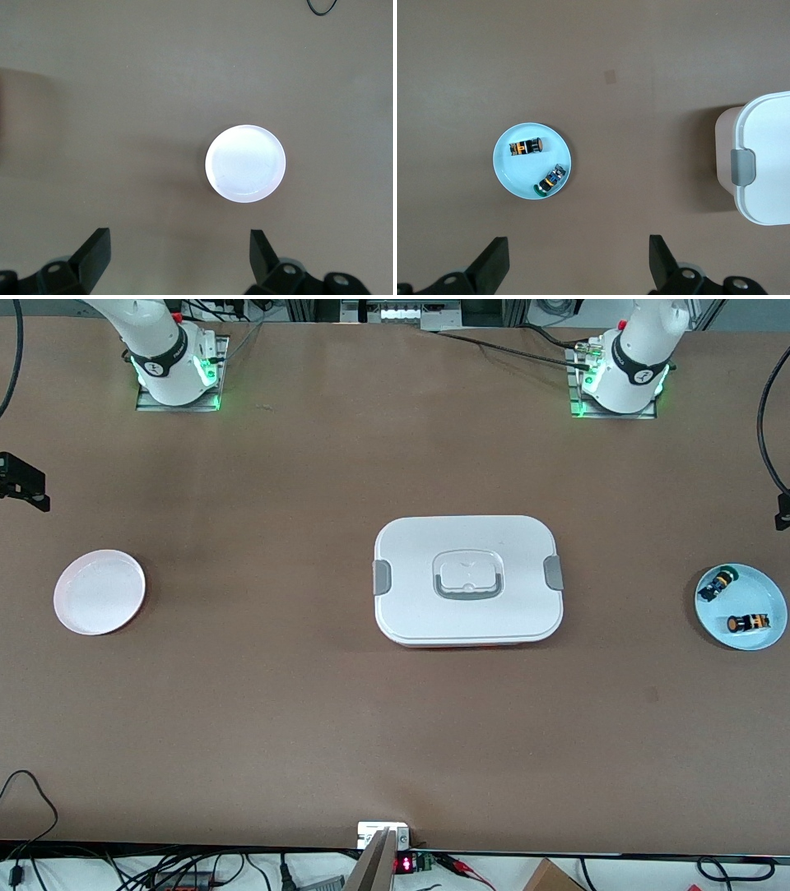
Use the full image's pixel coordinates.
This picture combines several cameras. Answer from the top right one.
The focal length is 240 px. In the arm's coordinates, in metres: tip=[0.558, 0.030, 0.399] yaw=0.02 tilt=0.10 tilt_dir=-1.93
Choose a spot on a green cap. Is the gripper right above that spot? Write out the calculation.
Green cap: at (549, 180)
Spot straight below the gripper: (597, 145)
Gap right in the picture ≈ -0.110 m
Gap up in the picture ≈ -0.074 m
Picture right, in the arm's axes = (cos(yaw), sin(yaw)) = (cos(0.02), sin(0.02)) = (1.000, 0.020)
Picture up, in the arm's axes = (-sin(yaw), cos(yaw)) = (-0.020, 1.000)
Move = gap right × picture right + gap up × picture up = -0.110 × (1.000, 0.020) + (-0.074) × (-0.020, 1.000) = (-0.109, -0.076) m
New position = tip + move = (0.558, 0.030) + (-0.109, -0.076) = (0.449, -0.046) m
Length of the move = √((-0.109)² + (-0.076)²) = 0.133 m
Lined up (within 0.02 m)? 0.133 ≥ 0.02, so no
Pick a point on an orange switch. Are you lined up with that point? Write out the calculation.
Orange switch: at (525, 147)
Spot straight below the gripper: (597, 145)
Gap right in the picture ≈ -0.160 m
Gap up in the picture ≈ 0.005 m
Picture right, in the arm's axes = (cos(yaw), sin(yaw)) = (cos(0.02), sin(0.02)) = (1.000, 0.020)
Picture up, in the arm's axes = (-sin(yaw), cos(yaw)) = (-0.020, 1.000)
Move = gap right × picture right + gap up × picture up = -0.160 × (1.000, 0.020) + 0.005 × (-0.020, 1.000) = (-0.160, 0.002) m
New position = tip + move = (0.558, 0.030) + (-0.160, 0.002) = (0.398, 0.032) m
Length of the move = √((-0.160)² + 0.002²) = 0.160 m
Lined up (within 0.02 m)? 0.160 ≥ 0.02, so no
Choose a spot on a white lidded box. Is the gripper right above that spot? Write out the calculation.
White lidded box: at (765, 159)
Spot straight below the gripper: (597, 145)
Gap right in the picture ≈ 0.293 m
Gap up in the picture ≈ -0.006 m
Picture right, in the arm's axes = (cos(yaw), sin(yaw)) = (cos(0.02), sin(0.02)) = (1.000, 0.020)
Picture up, in the arm's axes = (-sin(yaw), cos(yaw)) = (-0.020, 1.000)
Move = gap right × picture right + gap up × picture up = 0.293 × (1.000, 0.020) + (-0.006) × (-0.020, 1.000) = (0.293, 0.000) m
New position = tip + move = (0.558, 0.030) + (0.293, 0.000) = (0.851, 0.030) m
Length of the move = √(0.293² + 0.000²) = 0.293 m
Lined up (within 0.02 m)? 0.293 ≥ 0.02, so no
